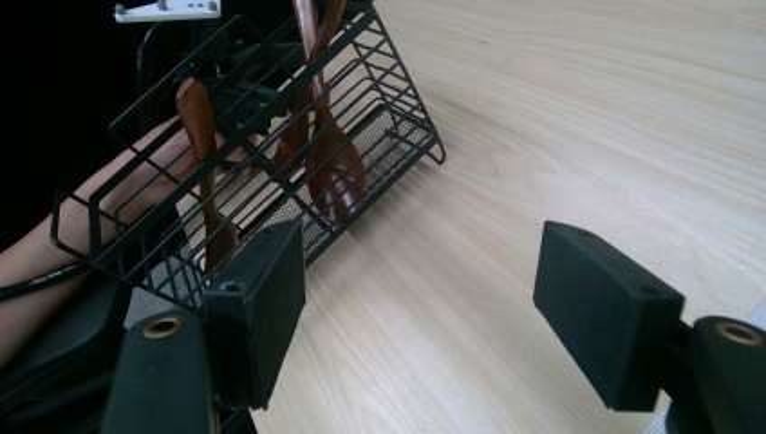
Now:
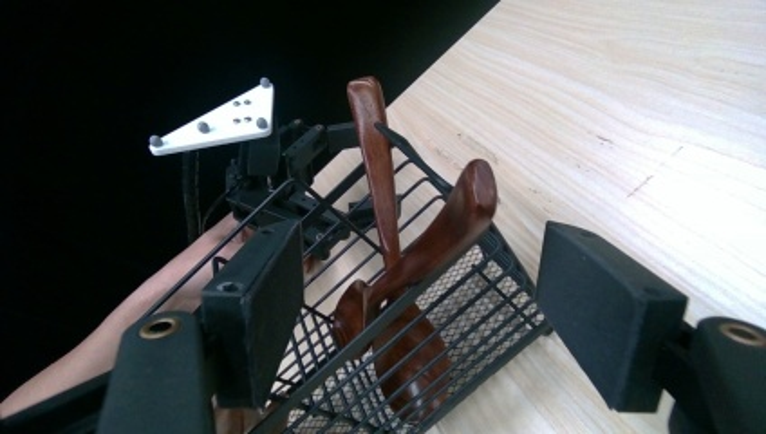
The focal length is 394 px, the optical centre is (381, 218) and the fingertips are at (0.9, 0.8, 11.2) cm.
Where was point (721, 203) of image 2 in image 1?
[553, 64]
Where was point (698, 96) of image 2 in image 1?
[542, 7]
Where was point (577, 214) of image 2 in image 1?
[462, 89]
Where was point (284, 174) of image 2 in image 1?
[230, 64]
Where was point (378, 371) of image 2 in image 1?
[308, 171]
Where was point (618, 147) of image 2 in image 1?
[491, 44]
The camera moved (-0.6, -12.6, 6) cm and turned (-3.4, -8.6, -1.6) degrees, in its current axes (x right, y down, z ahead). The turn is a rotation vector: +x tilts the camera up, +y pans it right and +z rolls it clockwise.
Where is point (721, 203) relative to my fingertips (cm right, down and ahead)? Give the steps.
Match in image 1: (553, 64)
Lens distortion: small
Without the rotation = (553, 64) rotated by (3.4, 8.6, 1.6) degrees = (640, 28)
Shift in y = 28 - 203 = -175 px
Pixels from centre = 28 - 218 = -190 px
Depth = (focal length * move down - pixels from centre * move ahead) / shift = (394 * (-12.6) - (-190) * 6) / (-175) = (-4964.4 - (-1140)) / (-175) = -3824.4 / (-175) = 21.9 cm
Right of the camera: about 19.2 cm
Down from the camera: about -0.8 cm
Offset = (right, down, depth) - fingertips = (19.2, -0.8, 21.9) - (0.9, 0.8, 11.2) = (18.3, -1.6, 10.7) cm
Between the fingers? no
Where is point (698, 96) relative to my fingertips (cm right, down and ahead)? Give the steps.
Match in image 1: (542, 7)
Lens distortion: small
Without the rotation = (542, 7) rotated by (3.4, 8.6, 1.6) degrees = (631, -37)
Shift in y = -37 - 96 = -133 px
Pixels from centre = -37 - 218 = -255 px
Depth = (focal length * move down - pixels from centre * move ahead) / shift = (394 * (-12.6) - (-255) * 6) / (-133) = (-4964.4 - (-1530)) / (-133) = -3434.4 / (-133) = 25.8 cm
Right of the camera: about 21.0 cm
Down from the camera: about -8.1 cm
Offset = (right, down, depth) - fingertips = (21.0, -8.1, 25.8) - (0.9, 0.8, 11.2) = (20.1, -8.9, 14.6) cm
Between the fingers? no
